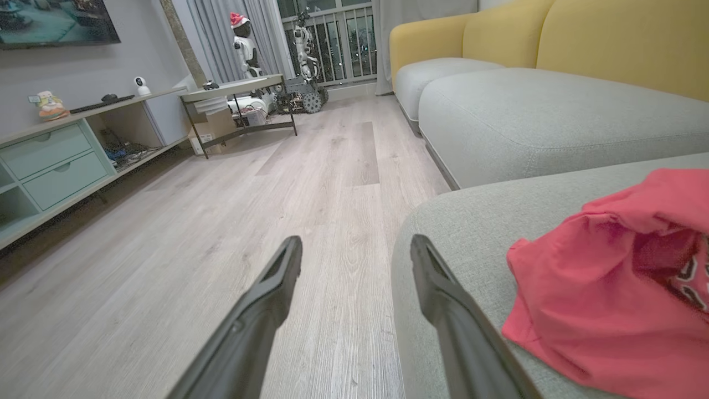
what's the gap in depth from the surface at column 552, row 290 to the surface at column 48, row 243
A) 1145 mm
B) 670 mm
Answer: A
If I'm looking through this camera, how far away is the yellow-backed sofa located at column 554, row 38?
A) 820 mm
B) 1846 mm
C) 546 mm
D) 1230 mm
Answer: D
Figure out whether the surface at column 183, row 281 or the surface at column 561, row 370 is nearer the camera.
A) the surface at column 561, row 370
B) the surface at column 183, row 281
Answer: A
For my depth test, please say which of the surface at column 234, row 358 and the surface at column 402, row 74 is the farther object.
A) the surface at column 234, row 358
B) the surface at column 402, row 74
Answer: B
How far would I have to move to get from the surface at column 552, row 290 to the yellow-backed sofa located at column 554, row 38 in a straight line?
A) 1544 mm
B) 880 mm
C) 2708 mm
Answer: A
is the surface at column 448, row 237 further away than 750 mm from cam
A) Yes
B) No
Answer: B
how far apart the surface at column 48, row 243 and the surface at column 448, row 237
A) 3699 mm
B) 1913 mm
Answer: B
